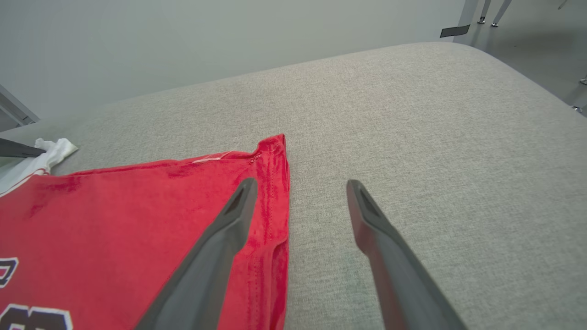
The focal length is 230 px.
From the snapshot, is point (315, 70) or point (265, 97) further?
point (315, 70)

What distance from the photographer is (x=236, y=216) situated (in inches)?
3.24

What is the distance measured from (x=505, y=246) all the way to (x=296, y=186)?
148mm

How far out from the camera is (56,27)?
0.47 metres

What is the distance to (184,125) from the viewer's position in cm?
27.1

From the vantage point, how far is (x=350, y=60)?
0.34 m

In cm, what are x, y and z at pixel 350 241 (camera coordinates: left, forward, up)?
(-4.0, 15.5, -5.4)

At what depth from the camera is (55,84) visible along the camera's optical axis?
0.57m

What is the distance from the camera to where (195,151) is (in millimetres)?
234

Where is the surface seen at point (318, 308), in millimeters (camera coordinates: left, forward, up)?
(-15, 134, -87)

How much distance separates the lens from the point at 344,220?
0.541ft

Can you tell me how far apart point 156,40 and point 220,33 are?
153 mm

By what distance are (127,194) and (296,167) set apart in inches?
6.26

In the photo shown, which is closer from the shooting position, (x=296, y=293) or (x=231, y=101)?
(x=296, y=293)

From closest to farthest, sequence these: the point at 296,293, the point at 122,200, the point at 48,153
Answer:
the point at 296,293
the point at 122,200
the point at 48,153

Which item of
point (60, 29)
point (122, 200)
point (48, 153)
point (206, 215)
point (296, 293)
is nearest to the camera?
point (296, 293)

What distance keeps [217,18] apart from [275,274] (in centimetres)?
53.9

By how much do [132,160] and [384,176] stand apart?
25.6 centimetres

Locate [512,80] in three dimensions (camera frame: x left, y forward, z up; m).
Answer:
(-0.270, 0.266, 0.103)

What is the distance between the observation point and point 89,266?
0.537 feet

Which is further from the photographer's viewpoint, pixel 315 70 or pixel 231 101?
pixel 315 70

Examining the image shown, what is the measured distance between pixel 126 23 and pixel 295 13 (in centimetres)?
37.3

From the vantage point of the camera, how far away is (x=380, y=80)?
0.28 m
